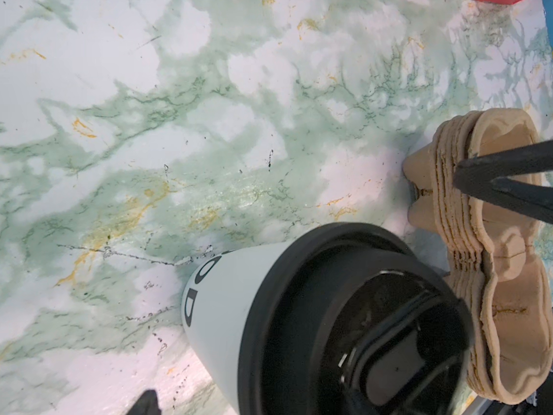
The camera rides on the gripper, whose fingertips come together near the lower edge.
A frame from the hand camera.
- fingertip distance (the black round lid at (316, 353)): 0.027 m
